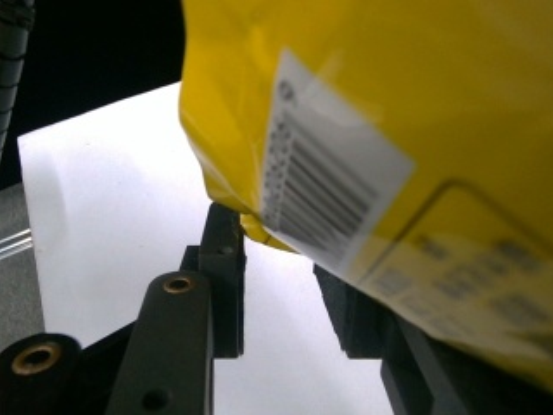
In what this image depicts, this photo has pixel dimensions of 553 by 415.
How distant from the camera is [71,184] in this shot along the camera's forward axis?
29.7 centimetres

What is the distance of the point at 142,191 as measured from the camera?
0.942 ft

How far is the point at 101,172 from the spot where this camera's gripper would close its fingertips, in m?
0.24

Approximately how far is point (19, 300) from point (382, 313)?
1166mm

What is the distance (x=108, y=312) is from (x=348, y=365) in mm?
142

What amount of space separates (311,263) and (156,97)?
24.4 cm

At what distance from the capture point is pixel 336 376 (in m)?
0.19

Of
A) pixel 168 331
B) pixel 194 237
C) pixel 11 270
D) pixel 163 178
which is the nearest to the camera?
pixel 168 331

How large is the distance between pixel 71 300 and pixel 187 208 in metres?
0.10

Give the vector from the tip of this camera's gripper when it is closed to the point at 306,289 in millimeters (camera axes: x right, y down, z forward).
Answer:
(16, 42, 112)

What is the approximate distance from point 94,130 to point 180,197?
134mm

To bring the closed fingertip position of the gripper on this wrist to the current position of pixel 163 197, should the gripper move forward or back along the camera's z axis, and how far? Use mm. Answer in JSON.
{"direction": "forward", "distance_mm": 168}

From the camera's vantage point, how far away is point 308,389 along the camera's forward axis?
18.8 centimetres

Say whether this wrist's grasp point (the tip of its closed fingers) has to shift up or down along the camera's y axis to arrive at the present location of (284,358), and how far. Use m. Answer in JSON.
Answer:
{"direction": "down", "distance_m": 0.073}

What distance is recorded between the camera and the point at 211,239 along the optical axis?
3.46 inches

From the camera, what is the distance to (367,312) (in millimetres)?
83

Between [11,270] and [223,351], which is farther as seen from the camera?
[11,270]

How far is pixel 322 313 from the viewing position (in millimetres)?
214

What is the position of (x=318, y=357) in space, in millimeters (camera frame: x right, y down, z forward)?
(22, 78, 198)

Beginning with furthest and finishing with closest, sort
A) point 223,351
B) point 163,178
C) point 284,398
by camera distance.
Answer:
point 163,178, point 284,398, point 223,351

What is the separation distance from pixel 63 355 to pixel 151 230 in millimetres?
209

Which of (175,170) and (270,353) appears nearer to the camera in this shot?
(270,353)

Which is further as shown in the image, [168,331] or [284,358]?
[284,358]

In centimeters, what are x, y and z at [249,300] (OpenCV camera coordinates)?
(-1.6, 5.5, 22.2)

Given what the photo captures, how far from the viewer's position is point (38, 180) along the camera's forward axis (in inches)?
11.89

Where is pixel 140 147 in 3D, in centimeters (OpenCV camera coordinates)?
(-11.9, -5.2, 32.1)

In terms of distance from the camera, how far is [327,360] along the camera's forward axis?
0.20m
